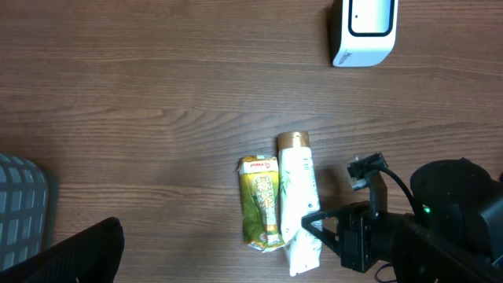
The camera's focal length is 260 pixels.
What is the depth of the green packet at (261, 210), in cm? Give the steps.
True size ≈ 13.5 cm
Opposite edges: (257, 156), (265, 251)
Size in the image = √((265 - 257)² + (251 - 156)²) = 95 px
Distance from the camera = focal length · true size / size in the image = 260 · 13.5 / 95 = 36.9 cm
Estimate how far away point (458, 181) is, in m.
0.224
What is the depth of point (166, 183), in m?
0.400
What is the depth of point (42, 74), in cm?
41.1
